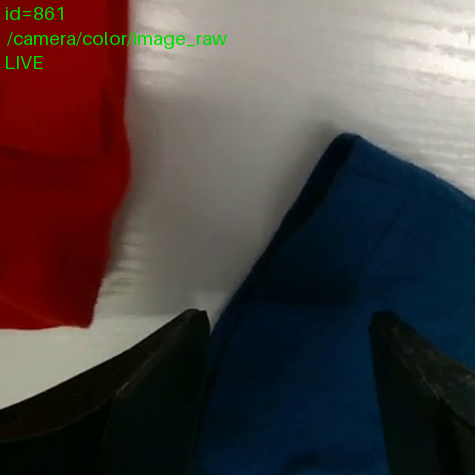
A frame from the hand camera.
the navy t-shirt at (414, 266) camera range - 155 mm
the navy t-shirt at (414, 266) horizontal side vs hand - right
